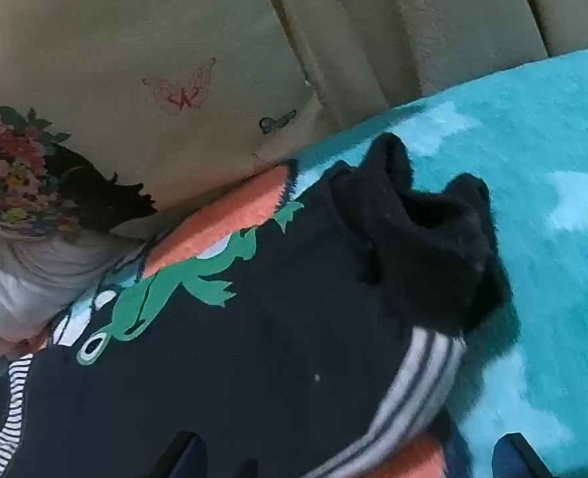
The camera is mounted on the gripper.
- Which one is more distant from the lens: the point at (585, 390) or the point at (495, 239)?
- The point at (495, 239), by depth.
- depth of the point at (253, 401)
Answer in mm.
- 148 millimetres or so.
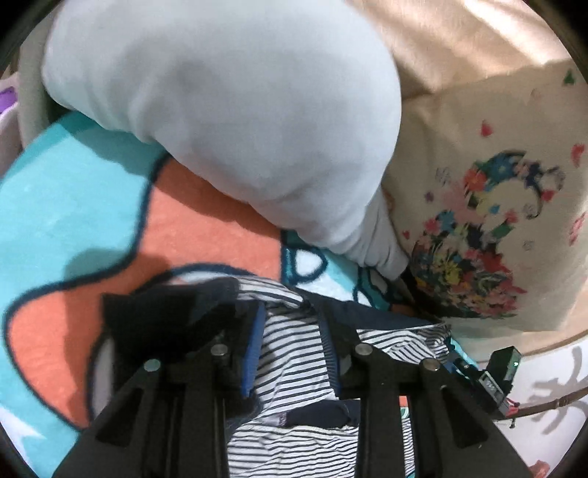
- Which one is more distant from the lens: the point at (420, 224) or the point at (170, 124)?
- The point at (420, 224), by depth.
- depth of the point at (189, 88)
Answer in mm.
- 73 millimetres or so.
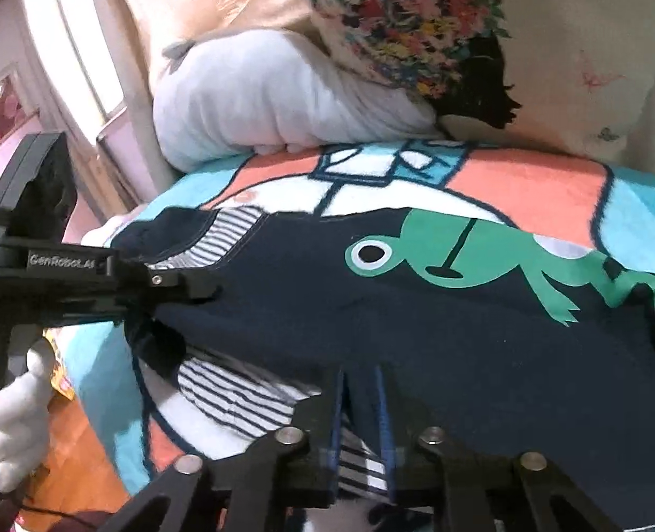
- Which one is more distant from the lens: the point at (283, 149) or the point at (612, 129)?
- The point at (283, 149), by depth.
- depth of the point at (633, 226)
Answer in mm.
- 155 millimetres or so.
